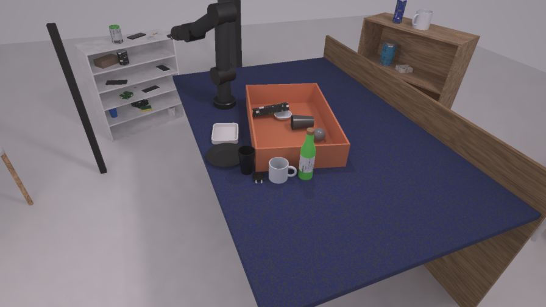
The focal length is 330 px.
**Say the depth of the plate near [223, 155]. I need it in meters.**
1.49

**What depth does the camera see the bowl near [283, 115] at, in meters?**
1.78

**If I drew a straight line from the cup near [246, 159] to the spot at [337, 61], how long would it be, in meters?**
1.36

